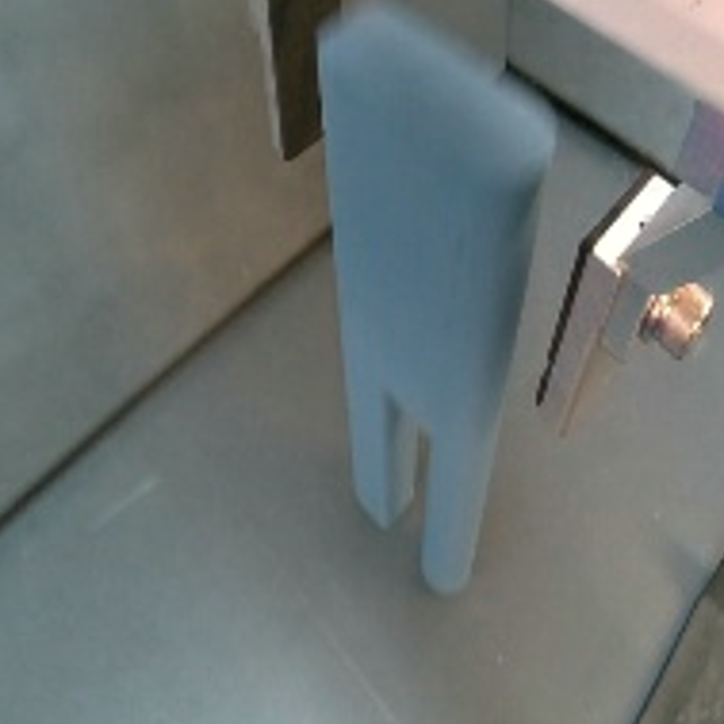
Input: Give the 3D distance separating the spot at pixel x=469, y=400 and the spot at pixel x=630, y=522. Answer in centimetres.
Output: Approximately 12.5 cm.
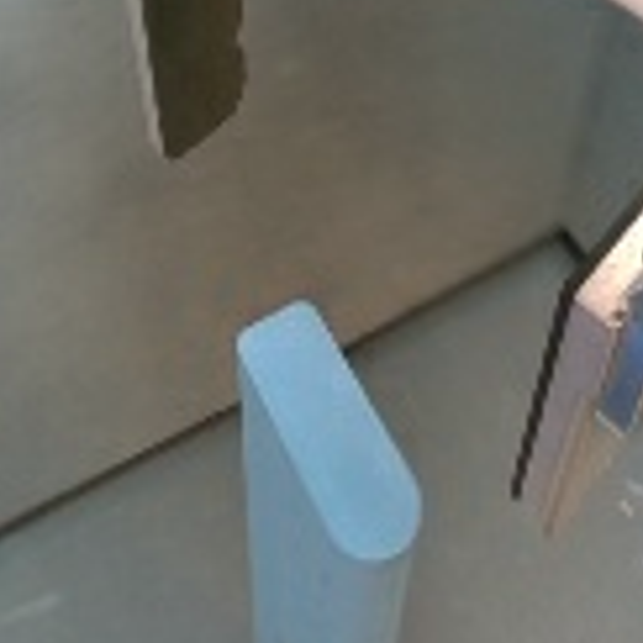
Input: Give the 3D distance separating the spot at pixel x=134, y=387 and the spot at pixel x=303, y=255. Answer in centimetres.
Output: Approximately 8.4 cm.
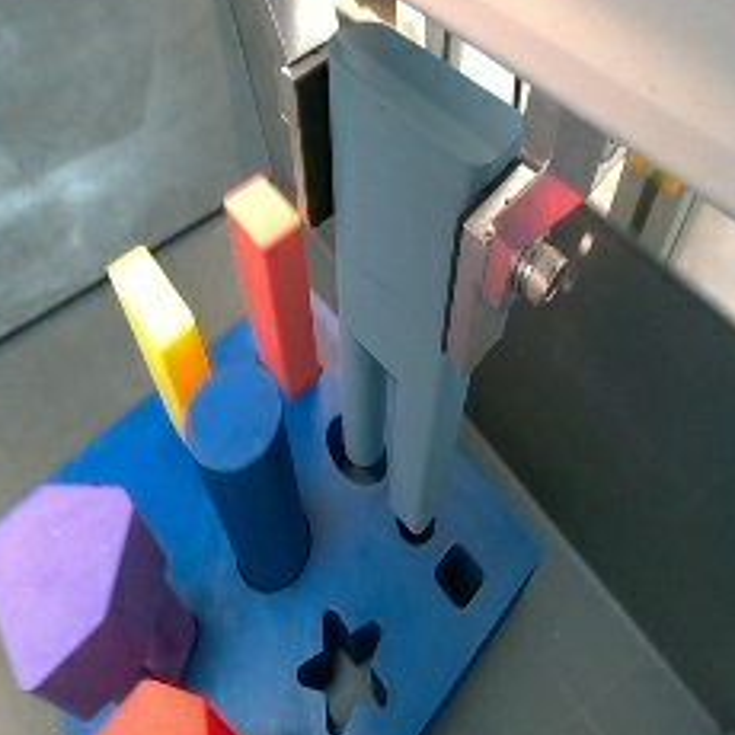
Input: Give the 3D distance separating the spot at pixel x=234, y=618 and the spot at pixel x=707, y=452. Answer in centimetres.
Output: Approximately 25.5 cm.
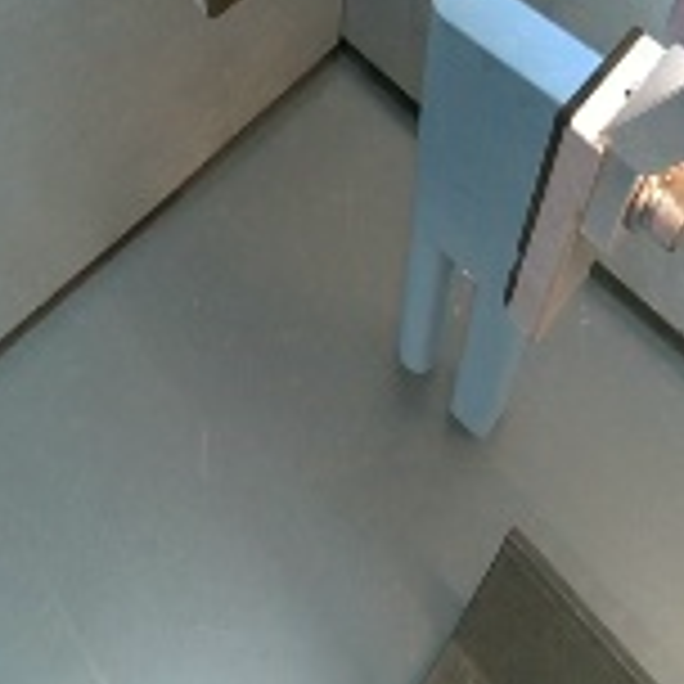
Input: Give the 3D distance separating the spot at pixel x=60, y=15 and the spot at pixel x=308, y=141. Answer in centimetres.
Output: Approximately 13.3 cm.
